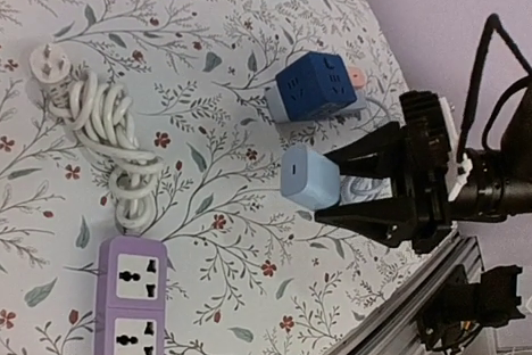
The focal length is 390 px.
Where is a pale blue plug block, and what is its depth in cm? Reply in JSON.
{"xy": [310, 176], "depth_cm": 27.4}
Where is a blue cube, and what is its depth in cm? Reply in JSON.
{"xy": [315, 84], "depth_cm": 38.4}
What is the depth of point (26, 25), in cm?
32.1
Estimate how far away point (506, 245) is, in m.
0.63
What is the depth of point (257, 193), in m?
0.41
